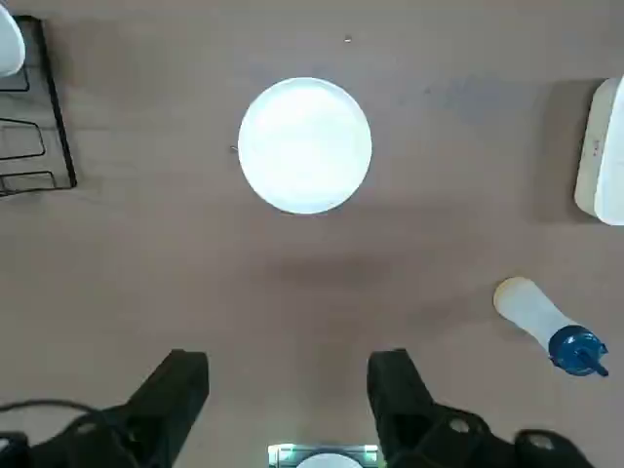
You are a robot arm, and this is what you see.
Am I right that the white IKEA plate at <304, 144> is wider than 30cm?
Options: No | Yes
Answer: No
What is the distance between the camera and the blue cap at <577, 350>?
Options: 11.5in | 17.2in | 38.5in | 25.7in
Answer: 17.2in
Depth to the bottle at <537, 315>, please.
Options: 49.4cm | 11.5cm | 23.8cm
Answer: 49.4cm
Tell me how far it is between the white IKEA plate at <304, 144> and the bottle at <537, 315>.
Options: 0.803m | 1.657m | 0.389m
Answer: 0.389m
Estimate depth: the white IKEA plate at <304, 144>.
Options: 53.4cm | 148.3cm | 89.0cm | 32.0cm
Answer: 53.4cm
